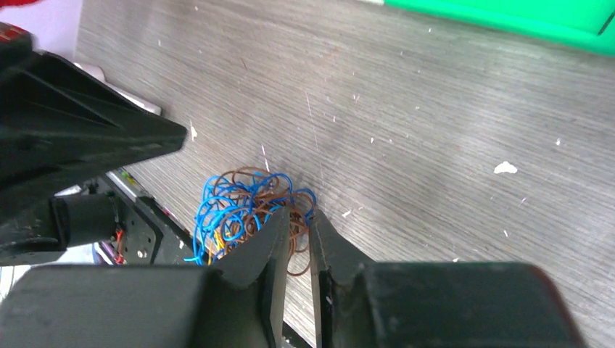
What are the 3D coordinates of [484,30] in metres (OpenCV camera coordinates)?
(0.106, -0.087, 0.182)

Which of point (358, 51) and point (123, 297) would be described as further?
point (358, 51)

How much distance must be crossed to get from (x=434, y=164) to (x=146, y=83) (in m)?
0.34

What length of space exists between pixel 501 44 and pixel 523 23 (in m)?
0.04

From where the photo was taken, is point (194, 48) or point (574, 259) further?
point (194, 48)

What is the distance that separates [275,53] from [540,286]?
0.876ft

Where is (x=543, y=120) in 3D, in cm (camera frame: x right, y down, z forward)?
(13.0, -3.1, 16.8)

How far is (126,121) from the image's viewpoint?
0.559 ft

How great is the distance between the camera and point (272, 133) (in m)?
0.27

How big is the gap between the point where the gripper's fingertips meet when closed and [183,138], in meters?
0.09

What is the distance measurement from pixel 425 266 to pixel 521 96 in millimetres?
184

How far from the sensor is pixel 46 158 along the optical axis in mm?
134

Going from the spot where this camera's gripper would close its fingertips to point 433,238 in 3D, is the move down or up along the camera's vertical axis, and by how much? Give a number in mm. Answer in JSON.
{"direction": "down", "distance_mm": 21}

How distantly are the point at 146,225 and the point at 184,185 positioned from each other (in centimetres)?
8.0

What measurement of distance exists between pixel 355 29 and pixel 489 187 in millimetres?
141

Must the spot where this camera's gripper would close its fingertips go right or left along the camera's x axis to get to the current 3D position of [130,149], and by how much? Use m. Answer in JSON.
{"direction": "left", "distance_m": 0.089}

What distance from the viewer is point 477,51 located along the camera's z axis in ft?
0.60

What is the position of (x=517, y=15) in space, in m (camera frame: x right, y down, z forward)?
(0.099, -0.075, 0.143)

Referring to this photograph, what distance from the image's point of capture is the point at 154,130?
0.18 m

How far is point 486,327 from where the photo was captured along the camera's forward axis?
0.101ft

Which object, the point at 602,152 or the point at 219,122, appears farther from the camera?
the point at 219,122

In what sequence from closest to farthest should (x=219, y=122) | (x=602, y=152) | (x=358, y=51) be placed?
1. (x=602, y=152)
2. (x=358, y=51)
3. (x=219, y=122)

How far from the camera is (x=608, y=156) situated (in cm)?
15.5

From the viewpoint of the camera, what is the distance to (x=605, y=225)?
6.16 inches

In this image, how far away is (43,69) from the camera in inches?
6.05

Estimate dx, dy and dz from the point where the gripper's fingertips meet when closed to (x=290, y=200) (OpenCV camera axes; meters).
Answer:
(-0.008, 0.000, 0.107)

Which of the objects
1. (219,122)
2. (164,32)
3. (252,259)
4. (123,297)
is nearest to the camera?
(123,297)
